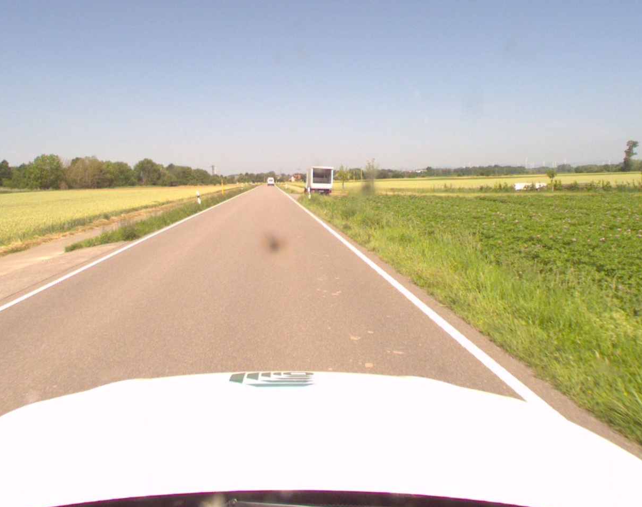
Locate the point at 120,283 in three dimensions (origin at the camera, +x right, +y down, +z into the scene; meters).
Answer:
(-3.13, 0.47, 7.86)

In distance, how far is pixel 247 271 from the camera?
849cm

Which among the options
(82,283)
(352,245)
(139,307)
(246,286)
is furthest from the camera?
(352,245)

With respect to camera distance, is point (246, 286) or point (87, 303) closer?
point (87, 303)

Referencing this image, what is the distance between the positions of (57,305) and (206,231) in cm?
914

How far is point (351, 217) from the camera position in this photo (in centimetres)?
1749

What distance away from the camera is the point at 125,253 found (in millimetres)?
11393

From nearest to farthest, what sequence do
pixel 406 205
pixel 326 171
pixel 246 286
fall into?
pixel 246 286, pixel 406 205, pixel 326 171

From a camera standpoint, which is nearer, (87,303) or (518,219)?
(87,303)

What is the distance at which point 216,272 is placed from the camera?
842 centimetres

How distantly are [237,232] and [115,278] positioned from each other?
21.7 feet

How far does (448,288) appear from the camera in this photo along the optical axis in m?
6.85

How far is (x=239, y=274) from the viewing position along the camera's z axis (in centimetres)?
828

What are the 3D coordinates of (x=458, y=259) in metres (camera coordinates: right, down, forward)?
(2.01, 0.06, 8.13)

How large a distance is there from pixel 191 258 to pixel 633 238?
10307mm

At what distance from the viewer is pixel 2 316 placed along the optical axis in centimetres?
614

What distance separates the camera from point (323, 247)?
1141cm

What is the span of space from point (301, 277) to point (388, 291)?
4.86ft

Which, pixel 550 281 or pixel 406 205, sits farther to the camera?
pixel 406 205

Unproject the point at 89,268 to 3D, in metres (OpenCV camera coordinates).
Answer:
(-4.42, 0.29, 9.52)

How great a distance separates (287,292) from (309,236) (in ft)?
21.6

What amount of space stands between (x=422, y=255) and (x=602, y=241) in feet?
18.3

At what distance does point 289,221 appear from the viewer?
59.8ft
